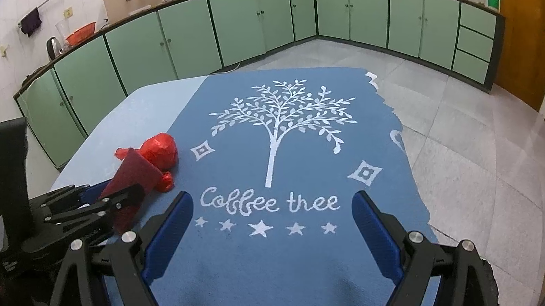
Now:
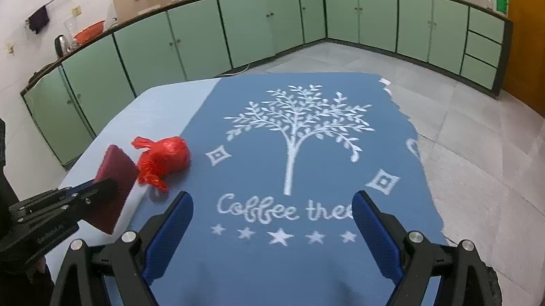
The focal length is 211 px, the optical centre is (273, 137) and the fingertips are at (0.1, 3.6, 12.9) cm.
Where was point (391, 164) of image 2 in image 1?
[374, 155]
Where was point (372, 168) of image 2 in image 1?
[355, 160]
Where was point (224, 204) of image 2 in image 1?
[207, 197]
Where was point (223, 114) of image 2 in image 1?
[209, 111]
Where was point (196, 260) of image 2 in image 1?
[180, 252]
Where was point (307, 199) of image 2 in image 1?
[289, 191]
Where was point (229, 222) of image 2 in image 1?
[211, 215]
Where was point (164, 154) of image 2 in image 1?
[152, 151]
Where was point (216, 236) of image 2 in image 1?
[199, 229]
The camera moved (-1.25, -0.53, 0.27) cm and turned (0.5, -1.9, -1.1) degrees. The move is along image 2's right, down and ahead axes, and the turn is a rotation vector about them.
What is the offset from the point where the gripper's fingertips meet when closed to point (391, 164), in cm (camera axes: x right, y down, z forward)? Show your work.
Match in image 1: (374, 155)
Lens distortion: too large to triangulate
Depth ≈ 19.5 cm
Right of the camera ≈ 12.4 cm
Down from the camera ≈ 2.8 cm
Offset = (right, down, depth) - fingertips = (12.4, 2.8, 19.5) - (0.1, 3.6, 12.9) = (12.3, -0.8, 6.6) cm
Would the fingertips close on that exact spot? no
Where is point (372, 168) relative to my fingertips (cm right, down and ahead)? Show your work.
Match in image 1: (355, 160)
Lens distortion: small
With the camera's turn undone = (355, 160) rotated by (-0.5, 1.9, 1.1) degrees = (363, 164)
Disparity in x = 363 - 372 = -9 px, too small to triangulate
Depth ≈ 20.0 cm
Right of the camera ≈ 10.3 cm
Down from the camera ≈ 3.2 cm
Offset = (right, down, depth) - fingertips = (10.3, 3.2, 20.0) - (0.1, 3.6, 12.9) = (10.2, -0.4, 7.1) cm
Would the fingertips close on that exact spot? no
